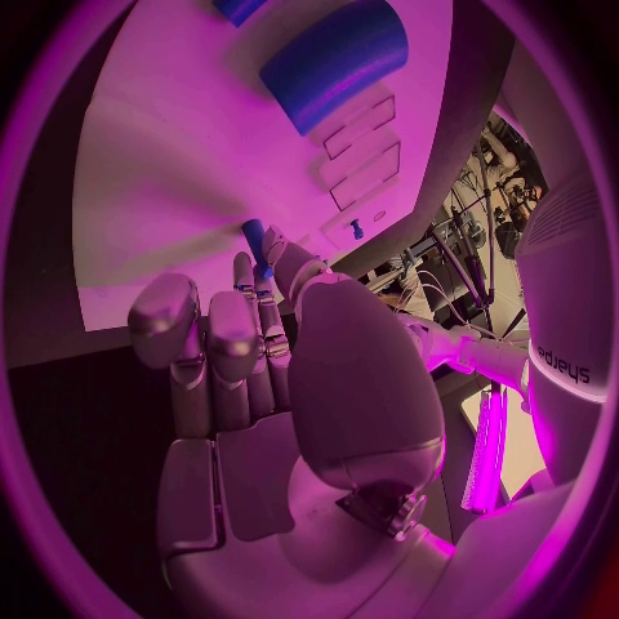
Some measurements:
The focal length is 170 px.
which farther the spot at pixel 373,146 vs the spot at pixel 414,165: The spot at pixel 414,165.
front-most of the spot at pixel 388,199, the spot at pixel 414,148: The spot at pixel 414,148.
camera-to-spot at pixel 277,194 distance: 0.128 m.
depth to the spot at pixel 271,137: 0.083 m.
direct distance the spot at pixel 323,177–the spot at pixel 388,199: 0.133 m.
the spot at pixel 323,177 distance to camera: 0.123 m.
